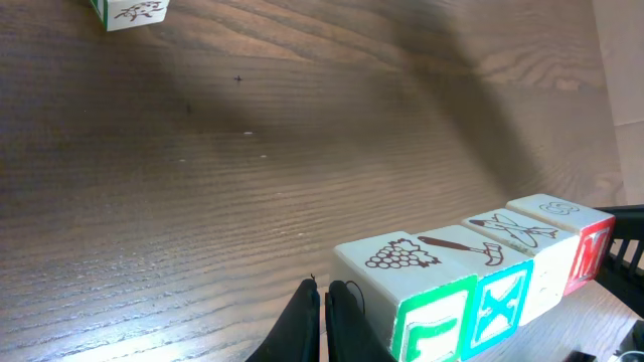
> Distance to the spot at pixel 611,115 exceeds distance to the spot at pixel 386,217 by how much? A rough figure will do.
~401 mm
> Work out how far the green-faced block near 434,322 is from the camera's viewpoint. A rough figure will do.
~84 mm
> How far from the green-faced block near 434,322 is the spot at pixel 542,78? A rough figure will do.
~558 mm
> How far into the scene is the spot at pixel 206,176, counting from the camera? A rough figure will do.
~192 mm
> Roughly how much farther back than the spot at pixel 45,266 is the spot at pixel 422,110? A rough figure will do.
~170 mm
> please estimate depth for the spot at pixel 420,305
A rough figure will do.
~80 mm
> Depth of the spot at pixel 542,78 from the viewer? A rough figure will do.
~502 mm
